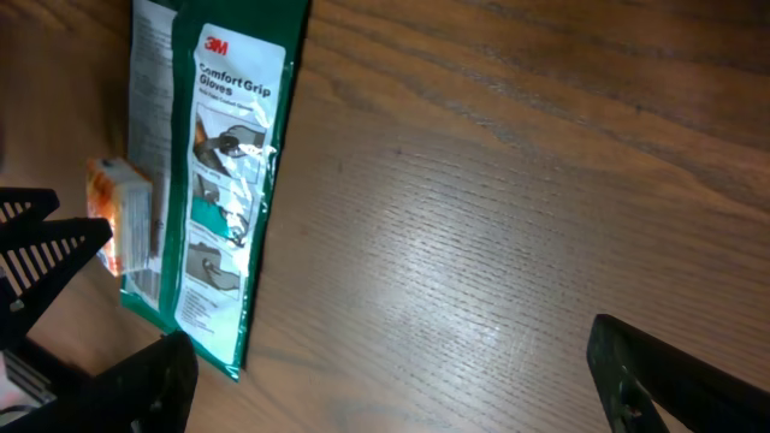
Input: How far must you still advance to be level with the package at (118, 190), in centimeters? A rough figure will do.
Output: approximately 17 centimeters
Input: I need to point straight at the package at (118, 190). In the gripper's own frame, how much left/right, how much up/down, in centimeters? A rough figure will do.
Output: left 18 centimeters, then down 2 centimeters
